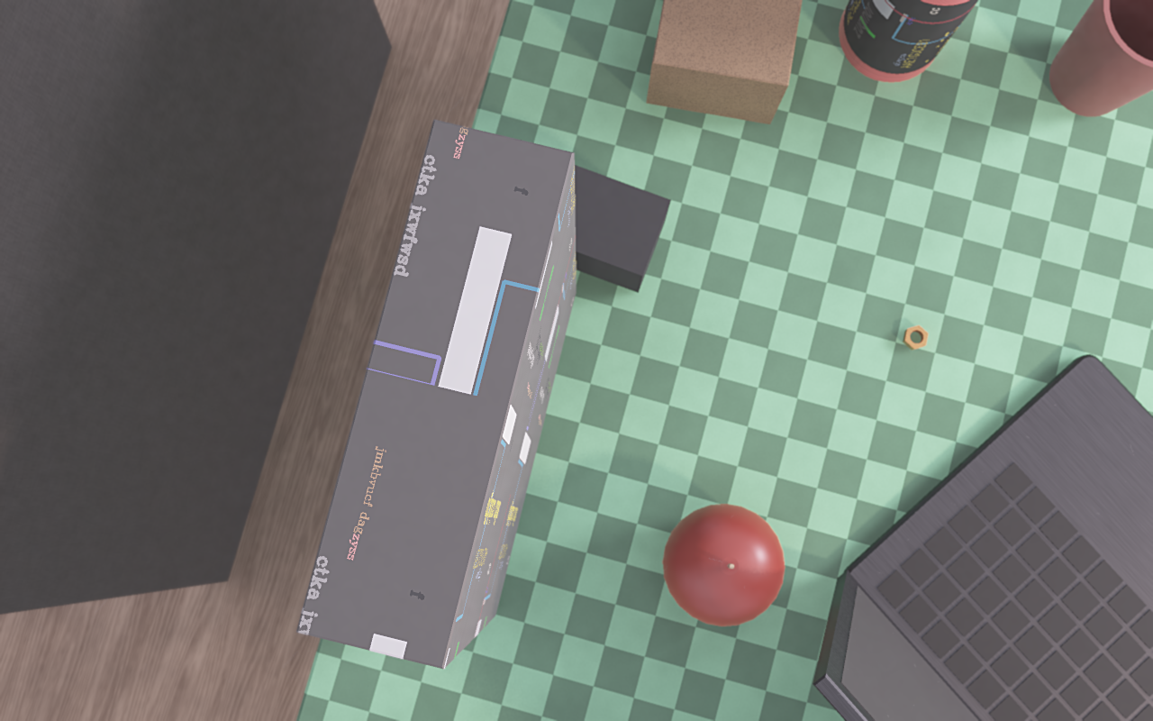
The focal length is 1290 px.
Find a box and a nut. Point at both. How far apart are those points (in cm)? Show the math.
Box: pixel (450, 401), depth ≈ 48.5 cm
Nut: pixel (921, 333), depth ≈ 78.3 cm
Gap across the image ≈ 25.7 cm
Depth gap = 78.3 - 48.5 = 29.8 cm
Straight-line distance = √(gap across the image² + depth gap²) = √(25.7² + 29.8²) = 39.4 cm
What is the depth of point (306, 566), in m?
1.688
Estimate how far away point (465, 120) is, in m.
1.766
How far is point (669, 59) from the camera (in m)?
0.736
